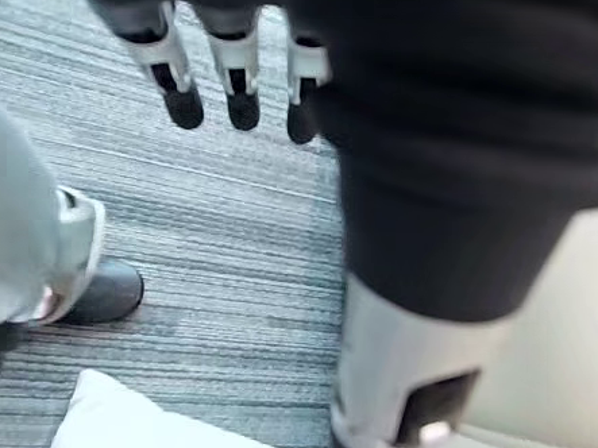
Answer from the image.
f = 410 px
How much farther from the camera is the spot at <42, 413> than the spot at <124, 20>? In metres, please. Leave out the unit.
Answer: 0.271
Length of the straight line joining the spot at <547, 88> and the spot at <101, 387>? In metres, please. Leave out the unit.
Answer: 0.423
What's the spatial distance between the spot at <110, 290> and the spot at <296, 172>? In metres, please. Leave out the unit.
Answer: 0.255
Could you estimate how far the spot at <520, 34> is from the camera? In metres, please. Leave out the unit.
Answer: 0.042
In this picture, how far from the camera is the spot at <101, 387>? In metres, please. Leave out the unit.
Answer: 0.374
